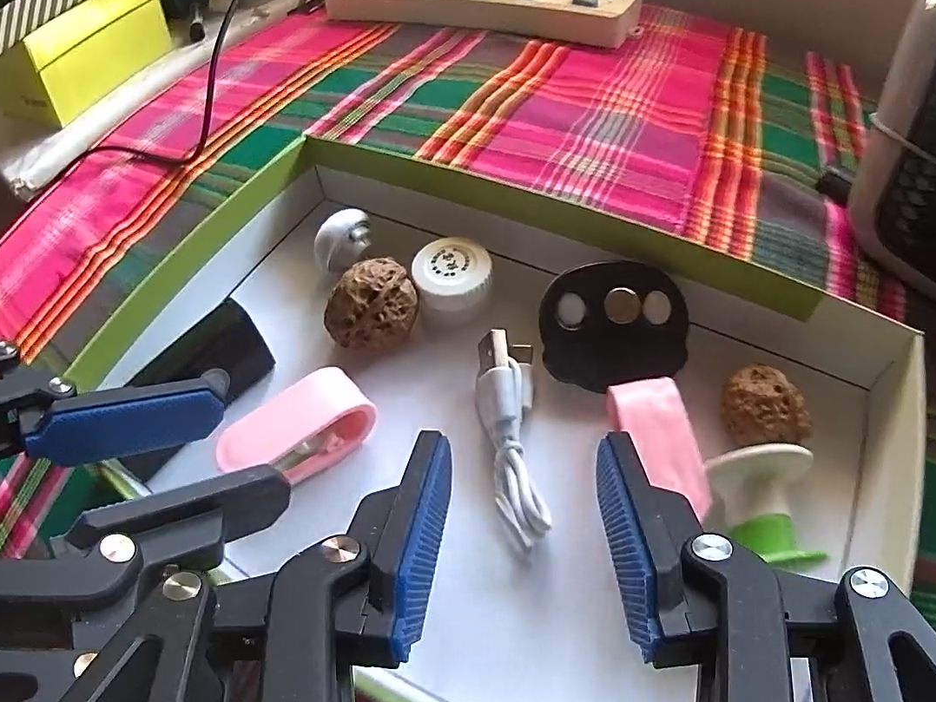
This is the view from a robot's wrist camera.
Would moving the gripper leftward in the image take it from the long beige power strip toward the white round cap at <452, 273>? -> yes
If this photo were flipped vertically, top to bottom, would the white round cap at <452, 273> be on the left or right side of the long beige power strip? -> left
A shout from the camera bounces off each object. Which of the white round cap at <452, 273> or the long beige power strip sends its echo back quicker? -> the white round cap
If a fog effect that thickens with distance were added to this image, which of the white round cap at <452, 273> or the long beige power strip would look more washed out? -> the long beige power strip
